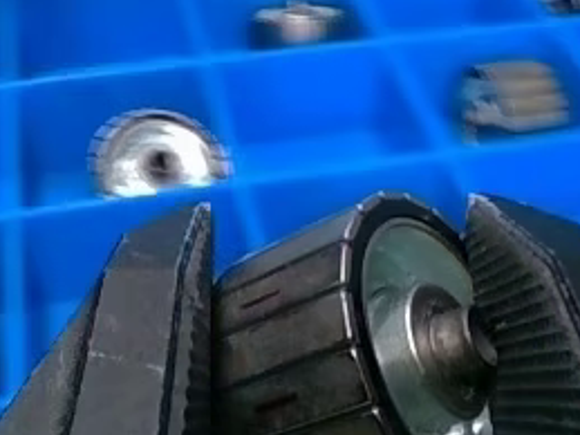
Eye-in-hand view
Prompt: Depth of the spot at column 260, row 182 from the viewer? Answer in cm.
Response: 21.5 centimeters

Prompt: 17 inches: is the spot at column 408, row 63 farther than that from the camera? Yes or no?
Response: no

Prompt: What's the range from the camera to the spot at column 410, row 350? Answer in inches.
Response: 3.4 inches

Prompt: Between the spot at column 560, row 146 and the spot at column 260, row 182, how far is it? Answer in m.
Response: 0.081 meters

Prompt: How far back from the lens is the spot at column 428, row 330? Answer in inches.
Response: 3.5 inches

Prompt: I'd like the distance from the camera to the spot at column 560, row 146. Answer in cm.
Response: 23.5 centimeters

